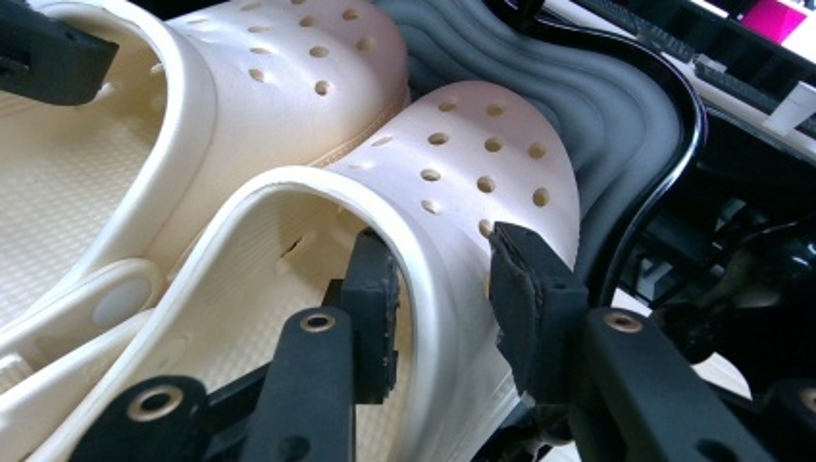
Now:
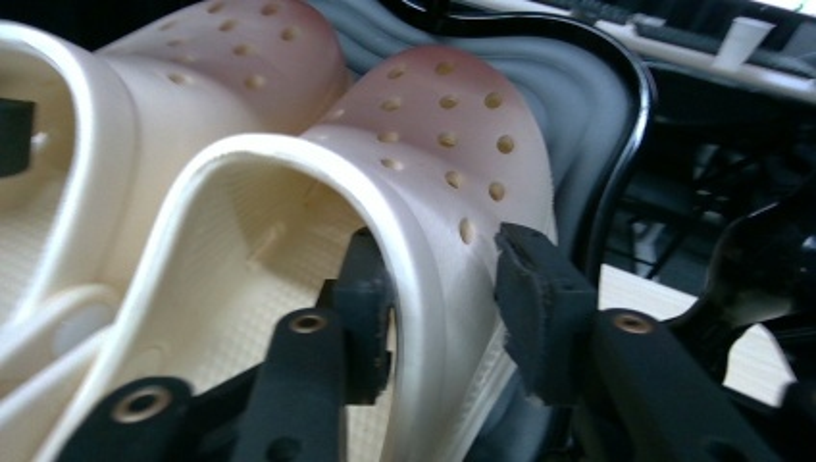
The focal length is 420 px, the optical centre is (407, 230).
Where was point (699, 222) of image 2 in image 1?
[706, 272]
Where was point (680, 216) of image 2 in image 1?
[690, 262]
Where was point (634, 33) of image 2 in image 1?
[694, 73]
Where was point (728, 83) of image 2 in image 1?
[774, 145]
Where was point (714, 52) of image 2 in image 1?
[769, 111]
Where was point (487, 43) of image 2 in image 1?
[565, 52]
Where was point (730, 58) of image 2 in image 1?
[783, 120]
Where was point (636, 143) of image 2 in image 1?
[674, 178]
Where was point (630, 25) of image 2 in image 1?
[692, 64]
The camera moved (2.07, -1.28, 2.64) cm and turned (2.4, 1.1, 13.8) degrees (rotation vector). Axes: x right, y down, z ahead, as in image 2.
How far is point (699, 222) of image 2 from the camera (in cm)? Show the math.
Match in image 1: (706, 272)
Lens distortion: small
With the camera's turn undone = (706, 272) rotated by (-2.4, -1.1, -13.8) degrees = (698, 218)
Shift in y = 218 − 222 = -4 px, too small to triangulate
Estimated depth ≈ 116.6 cm
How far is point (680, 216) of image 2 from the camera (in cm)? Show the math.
Match in image 1: (690, 262)
Lens distortion: small
With the camera's turn undone = (690, 262) rotated by (-2.4, -1.1, -13.8) degrees = (680, 212)
Shift in y = 212 − 216 = -4 px, too small to triangulate
Estimated depth ≈ 118.0 cm
